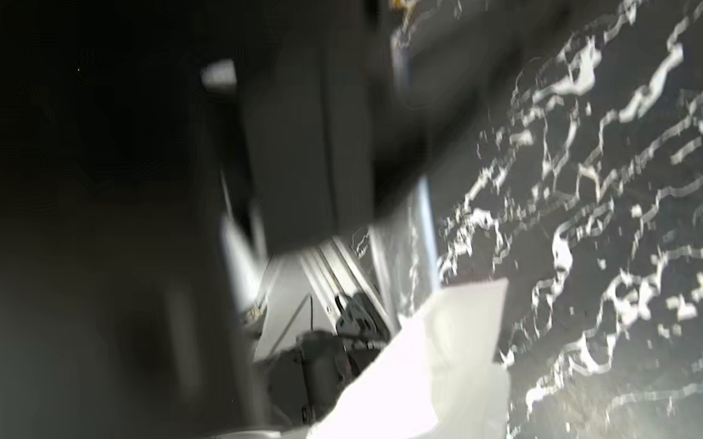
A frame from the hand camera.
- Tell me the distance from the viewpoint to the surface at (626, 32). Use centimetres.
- ~30.8 cm
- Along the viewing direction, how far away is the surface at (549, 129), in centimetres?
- ~34.5 cm
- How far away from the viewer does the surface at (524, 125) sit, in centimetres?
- ~36.3 cm
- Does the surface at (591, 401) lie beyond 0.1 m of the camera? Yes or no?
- yes
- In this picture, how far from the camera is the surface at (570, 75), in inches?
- ~13.2 in
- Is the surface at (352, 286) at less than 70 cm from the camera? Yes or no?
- yes
